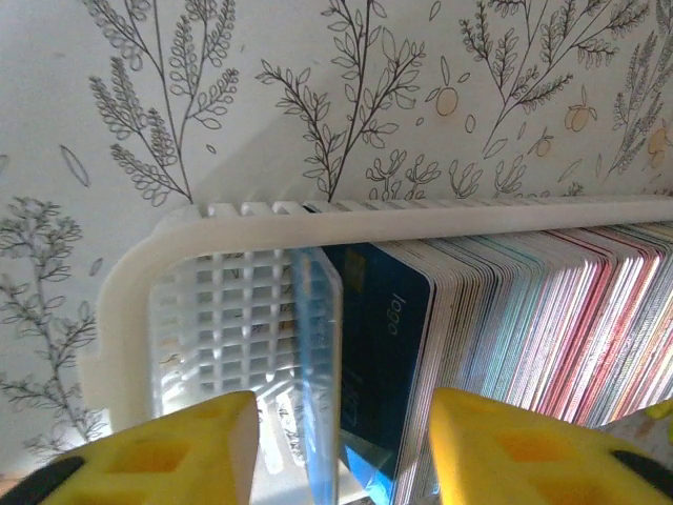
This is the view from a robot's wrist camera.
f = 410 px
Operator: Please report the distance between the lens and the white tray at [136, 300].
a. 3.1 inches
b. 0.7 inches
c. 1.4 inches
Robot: a
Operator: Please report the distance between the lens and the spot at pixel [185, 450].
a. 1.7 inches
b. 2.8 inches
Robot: b
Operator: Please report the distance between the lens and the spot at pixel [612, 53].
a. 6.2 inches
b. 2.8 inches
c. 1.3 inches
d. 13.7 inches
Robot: a
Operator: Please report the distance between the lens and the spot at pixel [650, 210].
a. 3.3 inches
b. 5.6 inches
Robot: b
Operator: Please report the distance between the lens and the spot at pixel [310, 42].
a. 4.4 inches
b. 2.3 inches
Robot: a
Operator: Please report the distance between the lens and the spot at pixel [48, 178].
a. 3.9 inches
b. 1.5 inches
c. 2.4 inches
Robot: a
